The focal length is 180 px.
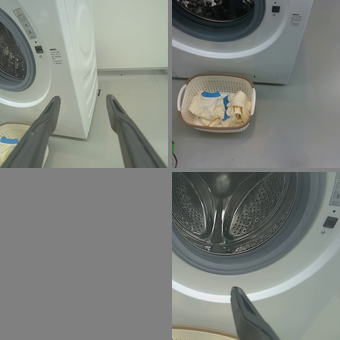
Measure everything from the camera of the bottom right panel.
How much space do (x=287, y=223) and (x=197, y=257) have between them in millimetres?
218

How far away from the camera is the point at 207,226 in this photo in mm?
766

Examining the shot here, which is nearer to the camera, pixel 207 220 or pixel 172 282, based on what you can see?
pixel 172 282

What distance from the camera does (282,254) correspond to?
1.528 ft

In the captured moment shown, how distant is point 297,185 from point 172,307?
0.416 m

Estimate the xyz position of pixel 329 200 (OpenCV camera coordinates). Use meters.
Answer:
(0.138, -0.108, 0.430)

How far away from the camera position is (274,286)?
0.503 m

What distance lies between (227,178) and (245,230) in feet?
0.701

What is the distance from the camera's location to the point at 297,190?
0.419m

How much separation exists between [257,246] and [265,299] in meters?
0.139

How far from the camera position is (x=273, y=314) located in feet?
1.732

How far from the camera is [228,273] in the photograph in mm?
463

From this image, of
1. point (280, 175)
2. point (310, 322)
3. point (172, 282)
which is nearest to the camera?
point (172, 282)

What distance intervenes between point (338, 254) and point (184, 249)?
0.345m

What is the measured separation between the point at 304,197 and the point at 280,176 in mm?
371

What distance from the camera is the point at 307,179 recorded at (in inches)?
15.74

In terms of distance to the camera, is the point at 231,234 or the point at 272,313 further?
the point at 231,234

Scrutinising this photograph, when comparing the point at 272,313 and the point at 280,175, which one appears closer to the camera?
the point at 272,313

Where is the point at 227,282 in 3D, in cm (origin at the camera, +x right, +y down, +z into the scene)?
(-7.2, 6.9, 47.5)

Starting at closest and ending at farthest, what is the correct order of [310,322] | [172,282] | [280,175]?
1. [172,282]
2. [310,322]
3. [280,175]

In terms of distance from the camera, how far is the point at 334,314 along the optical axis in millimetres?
1052

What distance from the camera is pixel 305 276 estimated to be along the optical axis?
1.599 ft

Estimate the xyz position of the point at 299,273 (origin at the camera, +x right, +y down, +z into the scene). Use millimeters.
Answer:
(101, 46, 496)
